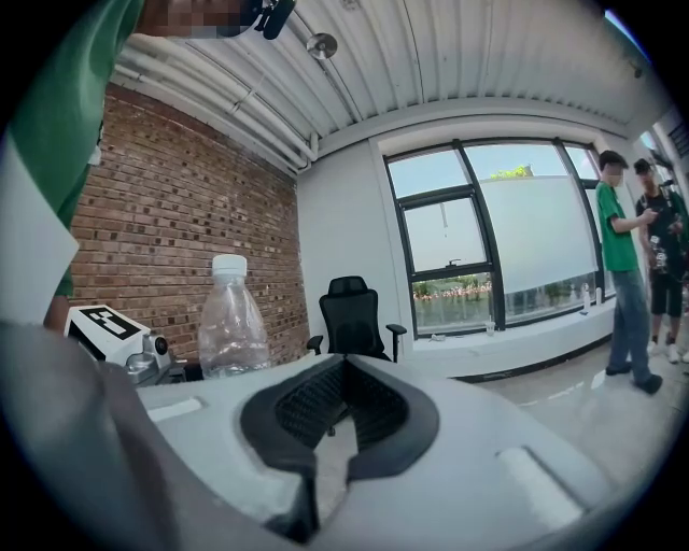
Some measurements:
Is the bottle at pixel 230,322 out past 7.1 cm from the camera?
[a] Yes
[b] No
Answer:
[a] Yes
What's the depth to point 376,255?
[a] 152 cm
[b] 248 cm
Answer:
[a] 152 cm
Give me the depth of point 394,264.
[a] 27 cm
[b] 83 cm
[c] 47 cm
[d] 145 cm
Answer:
[d] 145 cm
